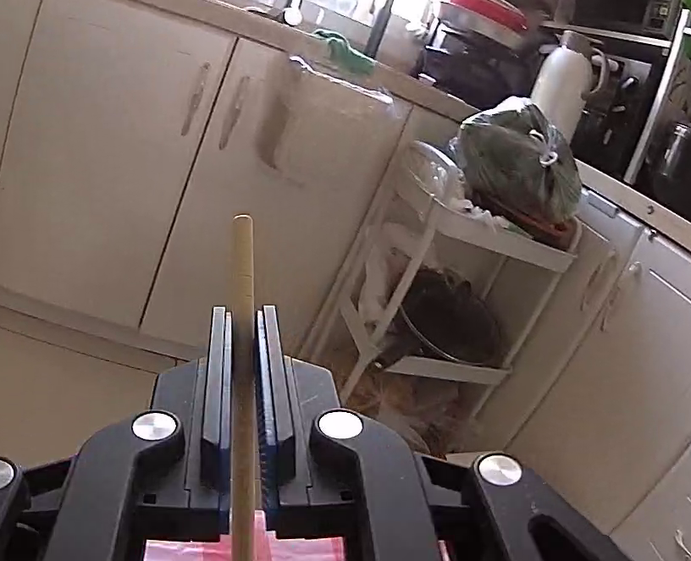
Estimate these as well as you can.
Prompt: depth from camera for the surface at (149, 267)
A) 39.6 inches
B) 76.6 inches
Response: A

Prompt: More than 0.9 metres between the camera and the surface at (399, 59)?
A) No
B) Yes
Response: B

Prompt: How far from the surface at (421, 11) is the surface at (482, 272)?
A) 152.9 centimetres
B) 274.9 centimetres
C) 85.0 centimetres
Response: C

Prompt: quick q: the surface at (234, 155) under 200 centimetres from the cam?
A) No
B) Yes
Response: B

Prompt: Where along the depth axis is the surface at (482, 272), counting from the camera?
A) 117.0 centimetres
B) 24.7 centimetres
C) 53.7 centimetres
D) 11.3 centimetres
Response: A

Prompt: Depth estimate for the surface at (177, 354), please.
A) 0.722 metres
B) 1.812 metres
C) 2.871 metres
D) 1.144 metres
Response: D

